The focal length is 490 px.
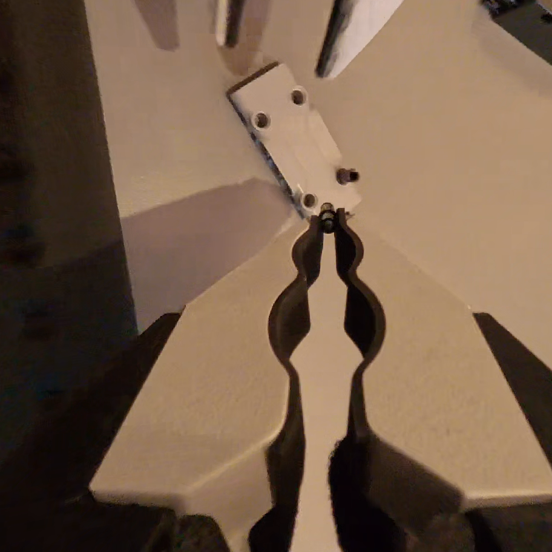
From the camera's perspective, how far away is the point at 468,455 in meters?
0.066

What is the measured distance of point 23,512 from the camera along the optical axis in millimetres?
65

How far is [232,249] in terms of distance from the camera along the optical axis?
176mm

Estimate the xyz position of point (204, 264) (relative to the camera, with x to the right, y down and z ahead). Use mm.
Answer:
(-23, -4, 173)

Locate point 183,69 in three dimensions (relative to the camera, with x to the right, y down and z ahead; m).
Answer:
(-0.029, -0.067, 0.162)

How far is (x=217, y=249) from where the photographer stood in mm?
175

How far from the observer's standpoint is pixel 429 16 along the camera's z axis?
0.192 meters

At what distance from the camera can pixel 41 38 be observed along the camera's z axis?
134mm

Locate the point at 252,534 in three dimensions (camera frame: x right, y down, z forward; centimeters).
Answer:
(-0.8, 9.9, 19.2)

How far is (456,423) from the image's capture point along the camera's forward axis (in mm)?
71

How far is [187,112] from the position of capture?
0.540ft

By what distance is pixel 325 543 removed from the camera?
207mm
